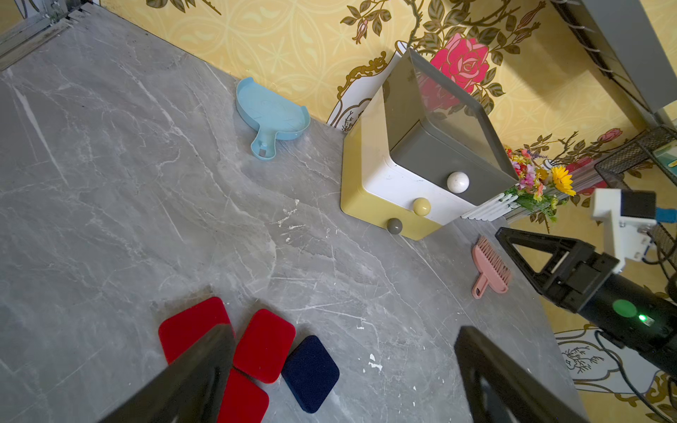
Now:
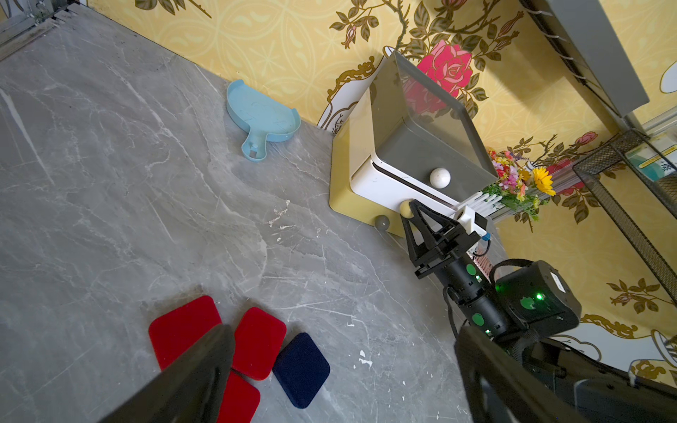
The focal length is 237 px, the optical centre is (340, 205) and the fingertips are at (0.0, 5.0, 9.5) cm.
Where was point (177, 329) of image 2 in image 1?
[186, 330]
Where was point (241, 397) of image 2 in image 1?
[249, 400]
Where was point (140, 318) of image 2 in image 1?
[150, 318]
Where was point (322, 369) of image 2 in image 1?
[331, 373]
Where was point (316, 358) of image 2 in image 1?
[325, 362]
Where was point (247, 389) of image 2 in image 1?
[256, 392]
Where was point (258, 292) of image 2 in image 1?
[267, 293]
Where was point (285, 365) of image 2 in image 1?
[294, 368]
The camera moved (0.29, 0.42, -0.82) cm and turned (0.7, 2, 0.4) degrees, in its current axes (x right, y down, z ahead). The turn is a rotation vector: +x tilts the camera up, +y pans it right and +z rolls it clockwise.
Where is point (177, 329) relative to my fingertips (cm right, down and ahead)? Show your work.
Same point in image 1: (186, 330)
Lens distortion: small
Corrected for the turn = (186, 330) rotated by (-0.7, -2, -0.4) degrees = (174, 338)
Shift in y = 338 - 329 = 9 px, too small to triangulate
Depth ≈ 23.6 cm
Right of the camera ≈ -16.3 cm
Down from the camera ≈ 11.7 cm
Offset = (right, down, depth) - fingertips = (-16.3, 11.7, 23.6) - (0.0, 5.0, 9.5) = (-16.3, 6.7, 14.1) cm
If I closed now, would that point be between the fingertips? no
